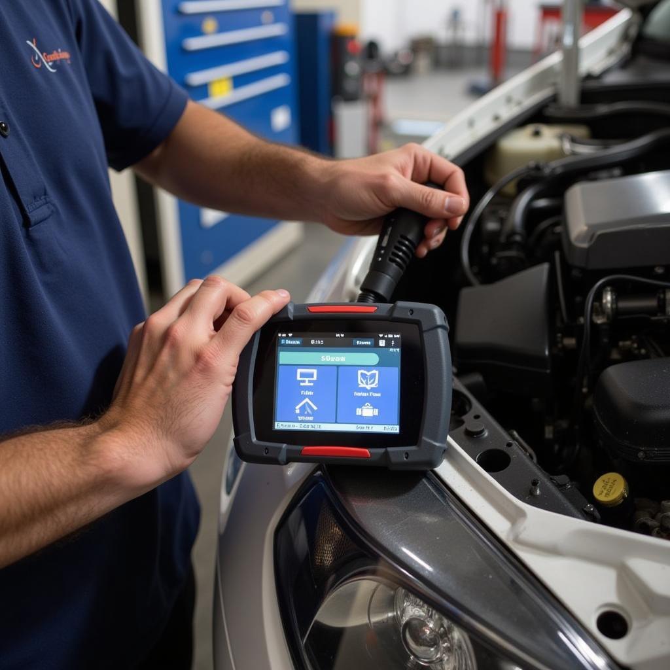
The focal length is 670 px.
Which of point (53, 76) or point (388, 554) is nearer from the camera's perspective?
point (388, 554)

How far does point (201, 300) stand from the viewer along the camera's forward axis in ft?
2.02

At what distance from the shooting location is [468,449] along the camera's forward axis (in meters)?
0.65

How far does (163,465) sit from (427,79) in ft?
21.8

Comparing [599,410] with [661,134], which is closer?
[599,410]

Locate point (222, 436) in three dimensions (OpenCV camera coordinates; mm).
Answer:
(-350, 314, 2076)

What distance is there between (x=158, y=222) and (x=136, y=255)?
0.26m

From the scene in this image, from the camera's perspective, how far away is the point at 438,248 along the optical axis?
114 centimetres

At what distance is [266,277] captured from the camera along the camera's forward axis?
3.07 meters

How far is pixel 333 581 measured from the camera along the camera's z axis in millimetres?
604

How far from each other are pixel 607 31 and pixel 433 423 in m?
1.47

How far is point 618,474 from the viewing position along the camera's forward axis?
0.63m

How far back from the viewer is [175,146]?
1.00 metres

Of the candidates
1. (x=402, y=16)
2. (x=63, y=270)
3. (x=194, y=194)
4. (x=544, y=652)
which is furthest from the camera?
(x=402, y=16)

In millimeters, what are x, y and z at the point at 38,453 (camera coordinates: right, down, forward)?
(-243, 98, 550)

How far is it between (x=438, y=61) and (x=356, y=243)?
6.79 meters

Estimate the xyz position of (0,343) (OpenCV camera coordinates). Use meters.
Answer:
(-0.32, 0.01, 0.63)

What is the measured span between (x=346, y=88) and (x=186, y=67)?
6.27 ft

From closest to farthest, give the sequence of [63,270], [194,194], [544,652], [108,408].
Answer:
[544,652]
[108,408]
[63,270]
[194,194]

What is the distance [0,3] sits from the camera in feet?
2.32

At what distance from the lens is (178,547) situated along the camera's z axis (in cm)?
91

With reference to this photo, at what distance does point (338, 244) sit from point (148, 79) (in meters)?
2.49

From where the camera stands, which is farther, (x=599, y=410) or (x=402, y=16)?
(x=402, y=16)
